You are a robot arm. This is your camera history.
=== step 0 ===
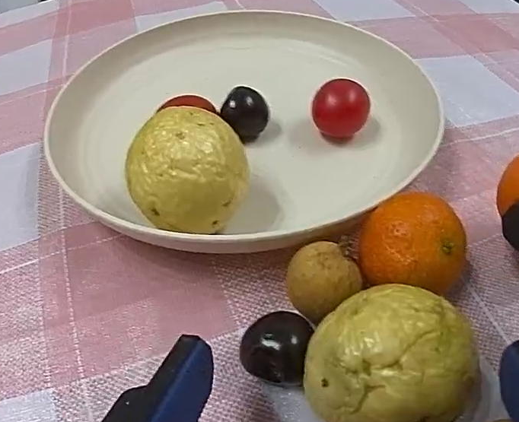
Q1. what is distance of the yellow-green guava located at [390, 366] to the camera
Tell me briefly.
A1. I'd estimate 10.4 cm.

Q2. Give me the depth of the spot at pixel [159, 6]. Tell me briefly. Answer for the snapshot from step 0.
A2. It's roughly 37.6 cm from the lens.

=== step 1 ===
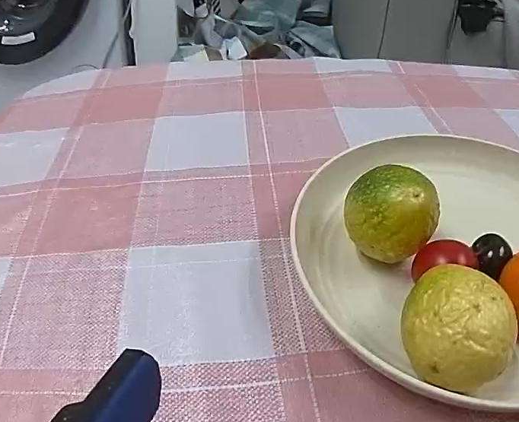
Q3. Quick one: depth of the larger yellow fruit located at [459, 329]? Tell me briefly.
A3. 15.2 cm from the camera.

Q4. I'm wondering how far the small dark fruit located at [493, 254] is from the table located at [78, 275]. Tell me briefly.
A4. ~21.5 cm

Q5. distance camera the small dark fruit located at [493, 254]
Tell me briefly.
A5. 20.6 cm.

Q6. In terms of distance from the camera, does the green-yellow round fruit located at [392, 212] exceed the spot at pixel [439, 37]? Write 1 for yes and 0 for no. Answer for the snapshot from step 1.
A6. 0

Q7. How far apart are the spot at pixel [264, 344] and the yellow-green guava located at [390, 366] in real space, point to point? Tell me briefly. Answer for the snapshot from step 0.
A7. approx 4.6 cm

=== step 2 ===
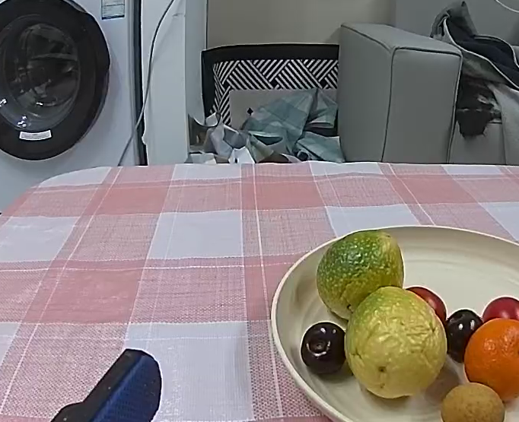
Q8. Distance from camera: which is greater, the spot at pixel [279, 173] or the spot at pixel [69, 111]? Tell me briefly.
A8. The spot at pixel [69, 111] is the more distant one.

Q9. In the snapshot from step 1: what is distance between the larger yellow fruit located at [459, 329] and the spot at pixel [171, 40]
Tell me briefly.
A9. 125.2 cm or so.

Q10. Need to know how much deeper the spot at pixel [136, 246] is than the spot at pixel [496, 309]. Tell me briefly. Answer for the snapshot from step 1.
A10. Roughly 10.2 cm.

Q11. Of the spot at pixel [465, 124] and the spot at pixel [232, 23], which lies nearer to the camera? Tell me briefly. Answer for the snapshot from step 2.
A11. That would be the spot at pixel [465, 124].

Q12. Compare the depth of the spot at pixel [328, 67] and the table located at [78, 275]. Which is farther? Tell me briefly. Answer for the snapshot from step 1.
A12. Looks like the spot at pixel [328, 67].

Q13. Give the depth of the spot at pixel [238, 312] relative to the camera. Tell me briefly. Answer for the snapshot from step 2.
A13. About 28.1 cm from the camera.

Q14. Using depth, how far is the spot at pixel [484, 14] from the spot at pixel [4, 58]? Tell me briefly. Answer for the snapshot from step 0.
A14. 42.6 cm or so.

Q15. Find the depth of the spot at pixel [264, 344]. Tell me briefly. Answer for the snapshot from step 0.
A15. That's 13.8 cm.

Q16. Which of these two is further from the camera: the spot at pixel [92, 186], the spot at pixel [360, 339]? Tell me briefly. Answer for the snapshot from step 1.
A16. The spot at pixel [92, 186].

